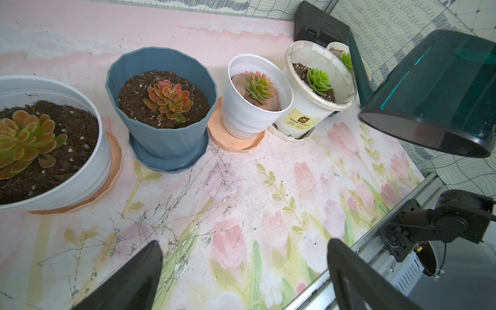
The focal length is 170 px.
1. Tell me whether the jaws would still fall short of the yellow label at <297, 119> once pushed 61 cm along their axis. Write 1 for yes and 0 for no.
0
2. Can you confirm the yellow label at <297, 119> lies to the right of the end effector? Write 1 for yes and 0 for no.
1
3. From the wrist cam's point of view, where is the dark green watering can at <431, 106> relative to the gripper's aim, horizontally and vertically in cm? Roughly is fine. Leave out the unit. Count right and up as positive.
[26, 3]
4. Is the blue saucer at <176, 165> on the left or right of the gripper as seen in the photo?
left
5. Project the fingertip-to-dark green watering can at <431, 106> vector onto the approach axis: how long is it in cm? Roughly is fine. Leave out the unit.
18
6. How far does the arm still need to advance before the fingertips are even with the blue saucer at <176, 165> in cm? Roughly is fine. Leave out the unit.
21
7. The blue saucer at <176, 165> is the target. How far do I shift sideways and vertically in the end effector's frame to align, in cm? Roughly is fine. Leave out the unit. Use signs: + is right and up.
[-12, -7]
